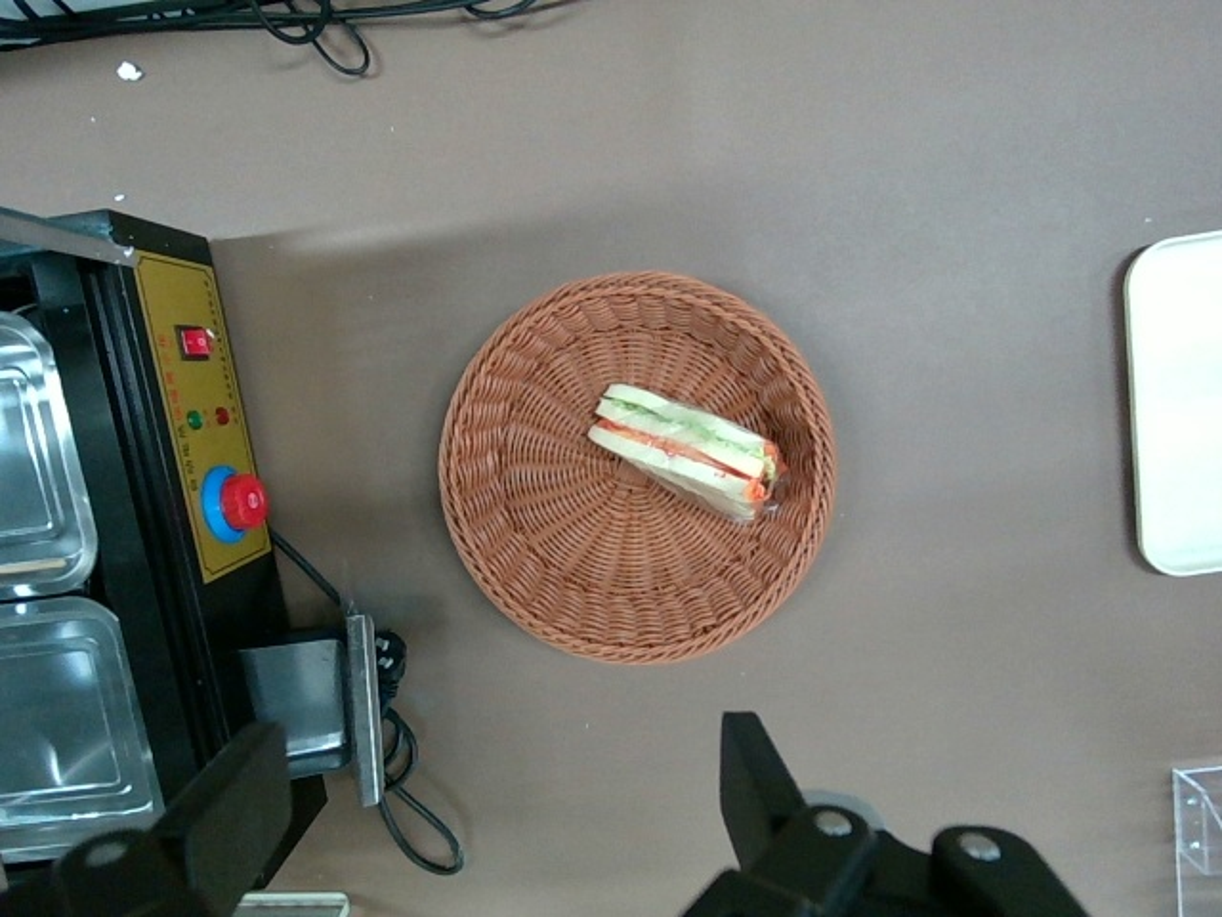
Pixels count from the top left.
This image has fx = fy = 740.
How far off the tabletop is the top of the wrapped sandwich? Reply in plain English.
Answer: Its top is 0.127 metres up.
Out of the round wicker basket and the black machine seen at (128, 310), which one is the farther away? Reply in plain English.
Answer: Farther: the round wicker basket
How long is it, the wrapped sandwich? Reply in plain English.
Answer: It comes to about 0.147 metres.
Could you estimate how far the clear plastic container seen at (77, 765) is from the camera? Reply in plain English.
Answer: That's 0.520 metres.
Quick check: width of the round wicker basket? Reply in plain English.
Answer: Something like 0.292 metres.
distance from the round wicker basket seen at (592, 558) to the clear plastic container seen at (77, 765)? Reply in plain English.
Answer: They're about 0.395 metres apart.
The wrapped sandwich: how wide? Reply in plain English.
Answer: 0.061 metres, roughly.
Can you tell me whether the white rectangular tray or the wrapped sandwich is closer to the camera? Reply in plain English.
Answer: Pretty sure it's the wrapped sandwich.
